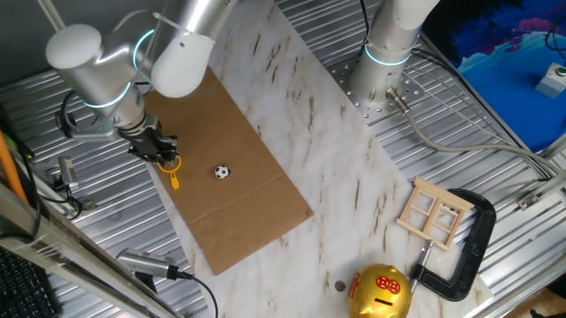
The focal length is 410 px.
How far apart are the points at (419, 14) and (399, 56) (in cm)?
13.7
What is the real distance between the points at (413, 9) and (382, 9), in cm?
8.5
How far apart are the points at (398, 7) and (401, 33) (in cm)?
8.8
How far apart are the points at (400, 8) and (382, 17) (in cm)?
7.8
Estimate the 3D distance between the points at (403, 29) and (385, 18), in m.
0.052
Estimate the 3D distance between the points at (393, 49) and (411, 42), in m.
0.047
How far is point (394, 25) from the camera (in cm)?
96.1
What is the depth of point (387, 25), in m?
0.974
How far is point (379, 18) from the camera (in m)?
0.989
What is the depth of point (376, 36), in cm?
102.7
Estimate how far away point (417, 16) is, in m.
0.935
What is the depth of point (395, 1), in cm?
89.3
